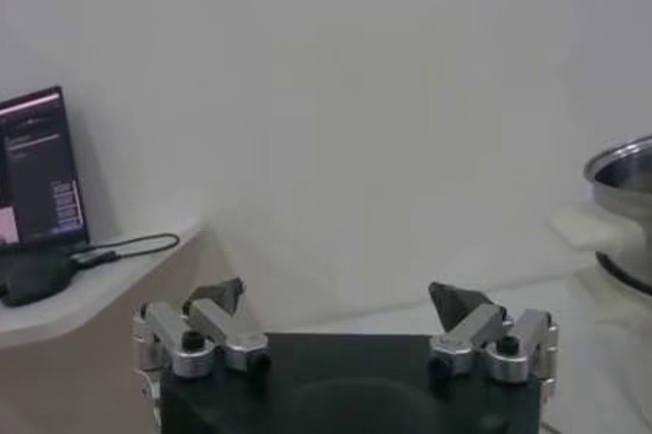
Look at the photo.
[INFO] the handle distance to camera: 34.9 cm.
[INFO] the handle actual length: 7.0 cm.
